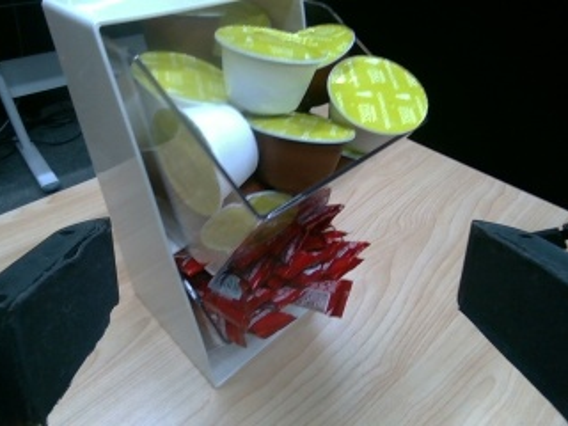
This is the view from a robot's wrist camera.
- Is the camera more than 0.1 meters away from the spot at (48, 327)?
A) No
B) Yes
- A
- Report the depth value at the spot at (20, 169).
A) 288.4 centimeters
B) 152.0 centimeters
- B
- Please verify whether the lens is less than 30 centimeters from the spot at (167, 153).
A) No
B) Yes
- B
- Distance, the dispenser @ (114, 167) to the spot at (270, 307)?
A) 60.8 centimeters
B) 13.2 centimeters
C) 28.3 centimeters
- B
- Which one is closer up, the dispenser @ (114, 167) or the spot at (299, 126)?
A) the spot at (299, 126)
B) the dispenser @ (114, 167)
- A
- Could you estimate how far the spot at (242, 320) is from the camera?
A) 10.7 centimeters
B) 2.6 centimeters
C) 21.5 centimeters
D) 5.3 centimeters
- C
